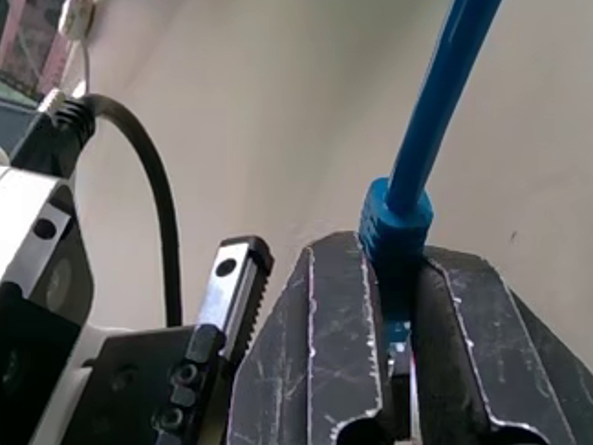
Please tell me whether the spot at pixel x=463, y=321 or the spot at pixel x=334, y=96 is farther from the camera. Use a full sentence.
Looking at the spot at pixel x=463, y=321 and the spot at pixel x=334, y=96, the one further back is the spot at pixel x=334, y=96.
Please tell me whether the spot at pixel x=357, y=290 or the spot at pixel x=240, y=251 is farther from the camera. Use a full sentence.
Looking at the spot at pixel x=357, y=290 and the spot at pixel x=240, y=251, the one further back is the spot at pixel x=240, y=251.
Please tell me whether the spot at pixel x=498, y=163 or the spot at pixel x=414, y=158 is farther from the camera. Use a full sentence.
Looking at the spot at pixel x=498, y=163 and the spot at pixel x=414, y=158, the one further back is the spot at pixel x=498, y=163.
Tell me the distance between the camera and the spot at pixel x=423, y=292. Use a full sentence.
The spot at pixel x=423, y=292 appears at a camera distance of 91 mm.
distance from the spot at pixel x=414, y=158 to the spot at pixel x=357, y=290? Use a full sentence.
Measured in 3D, the distance from the spot at pixel x=414, y=158 to the spot at pixel x=357, y=290 is 19 mm.
